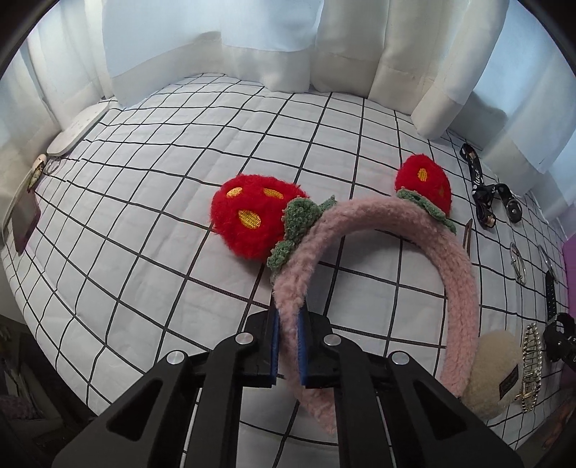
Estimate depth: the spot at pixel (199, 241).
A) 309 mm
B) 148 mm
B) 148 mm
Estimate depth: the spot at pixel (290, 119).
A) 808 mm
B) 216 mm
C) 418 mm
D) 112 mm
B) 216 mm
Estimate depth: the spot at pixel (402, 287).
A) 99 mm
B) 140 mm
B) 140 mm
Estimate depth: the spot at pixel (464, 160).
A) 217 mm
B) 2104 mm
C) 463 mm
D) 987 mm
A) 217 mm
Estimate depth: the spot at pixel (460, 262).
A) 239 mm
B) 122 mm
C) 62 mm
B) 122 mm
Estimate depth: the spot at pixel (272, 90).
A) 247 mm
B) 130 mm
A) 247 mm
